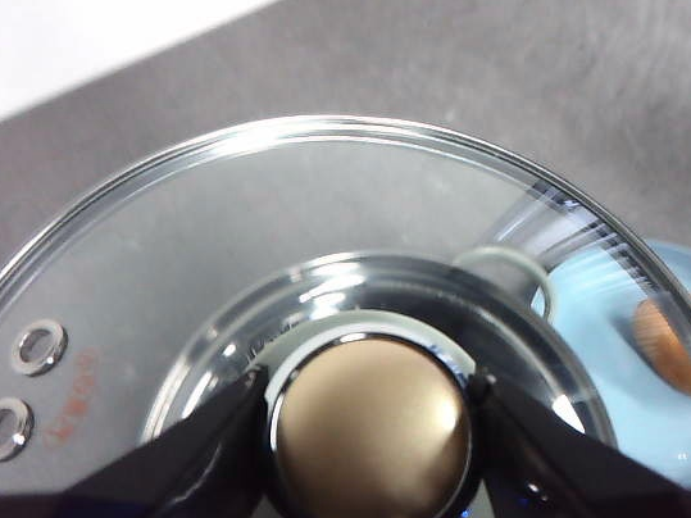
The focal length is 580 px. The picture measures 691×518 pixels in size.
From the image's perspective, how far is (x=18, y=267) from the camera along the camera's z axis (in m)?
0.18

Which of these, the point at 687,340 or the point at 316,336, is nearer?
the point at 316,336

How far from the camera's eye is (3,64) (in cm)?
59.3

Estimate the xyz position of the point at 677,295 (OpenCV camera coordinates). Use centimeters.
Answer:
(9.9, 1.1, 17.1)

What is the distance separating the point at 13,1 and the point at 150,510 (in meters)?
0.62

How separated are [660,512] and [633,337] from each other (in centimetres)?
42.6

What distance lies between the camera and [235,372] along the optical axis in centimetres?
17.5

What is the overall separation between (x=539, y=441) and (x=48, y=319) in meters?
0.15

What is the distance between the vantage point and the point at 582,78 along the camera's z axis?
24.49 inches

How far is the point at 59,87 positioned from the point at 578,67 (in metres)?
0.56

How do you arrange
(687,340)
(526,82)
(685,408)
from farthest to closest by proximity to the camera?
(526,82), (685,408), (687,340)

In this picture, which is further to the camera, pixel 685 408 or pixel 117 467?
pixel 685 408

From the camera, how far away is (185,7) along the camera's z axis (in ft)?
2.18

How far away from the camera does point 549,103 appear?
60.6cm

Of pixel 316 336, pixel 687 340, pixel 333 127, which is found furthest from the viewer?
pixel 333 127

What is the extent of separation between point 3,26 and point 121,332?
1.694ft

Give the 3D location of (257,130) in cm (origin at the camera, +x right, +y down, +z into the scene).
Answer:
(-2.9, -4.2, 19.3)

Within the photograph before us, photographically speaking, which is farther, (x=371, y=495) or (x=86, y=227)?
(x=86, y=227)

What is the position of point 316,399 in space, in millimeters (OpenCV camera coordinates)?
(-5, 26, 108)

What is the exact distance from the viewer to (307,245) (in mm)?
189

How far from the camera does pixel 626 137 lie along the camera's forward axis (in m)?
0.57

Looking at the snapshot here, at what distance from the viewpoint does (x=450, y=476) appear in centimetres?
10.4

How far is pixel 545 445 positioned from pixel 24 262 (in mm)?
162
